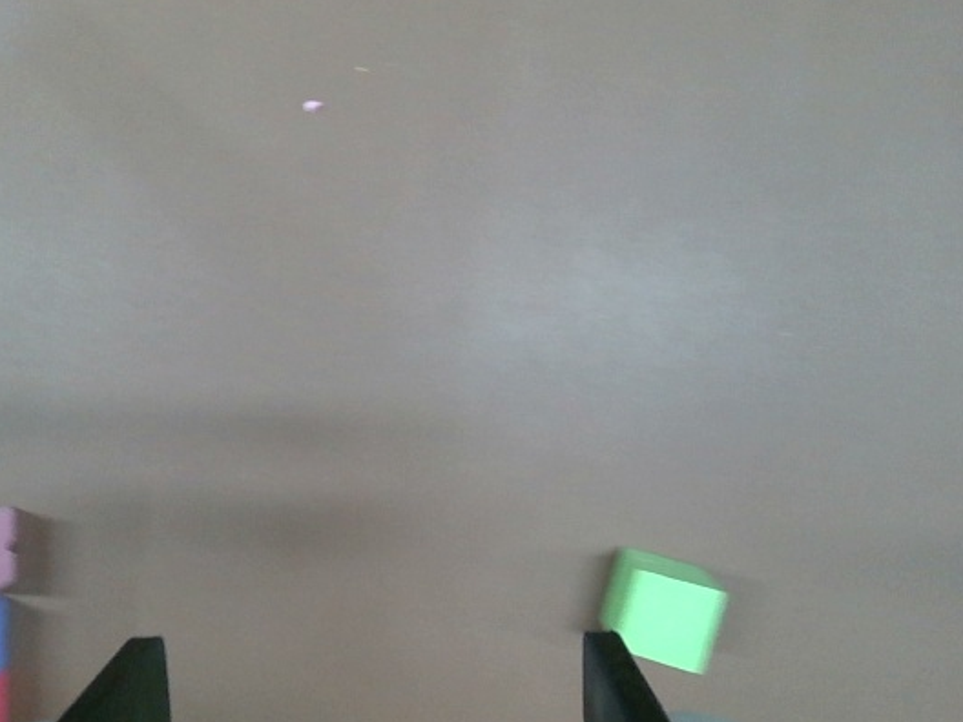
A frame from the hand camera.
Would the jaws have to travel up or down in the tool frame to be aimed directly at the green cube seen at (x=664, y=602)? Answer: down
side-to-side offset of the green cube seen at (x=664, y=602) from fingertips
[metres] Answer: right: 0.180m
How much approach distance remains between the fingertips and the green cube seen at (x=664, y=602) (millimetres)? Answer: 307mm
